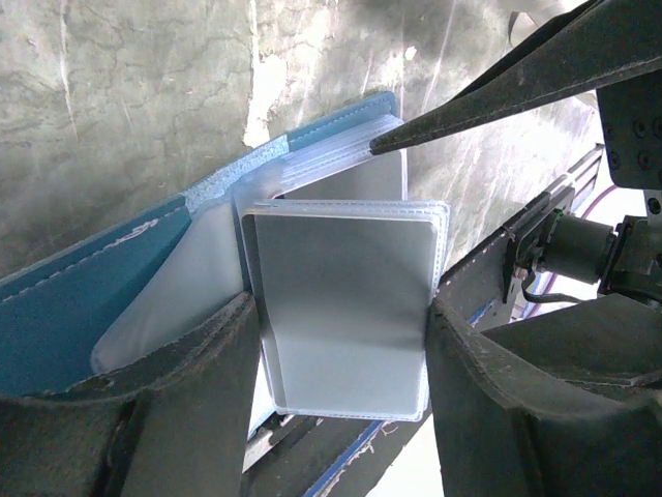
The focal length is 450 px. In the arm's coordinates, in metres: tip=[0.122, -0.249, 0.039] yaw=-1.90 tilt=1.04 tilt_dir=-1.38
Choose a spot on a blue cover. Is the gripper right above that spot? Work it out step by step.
Blue cover: pixel (13, 335)
Where the gripper would land: (346, 303)
Error right in the image ≈ -0.080 m
Error up in the image ≈ 0.022 m, ignoring height (the point only appears below the landing spot because of the viewpoint)
Image right, in the arm's axes = (cos(yaw), sin(yaw)) = (cos(-1.90), sin(-1.90)) = (-0.323, -0.946)
Image up, in the arm's axes = (-sin(yaw), cos(yaw)) = (0.946, -0.323)
Move = error right × image right + error up × image up = -0.080 × (-0.323, -0.946) + 0.022 × (0.946, -0.323) = (0.047, 0.069) m
New position = tip + move = (0.122, -0.249) + (0.047, 0.069) = (0.169, -0.180) m
Length of the move = √(0.047² + 0.069²) = 0.083 m
Lined up (within 0.02 m)? 0.083 ≥ 0.02, so no
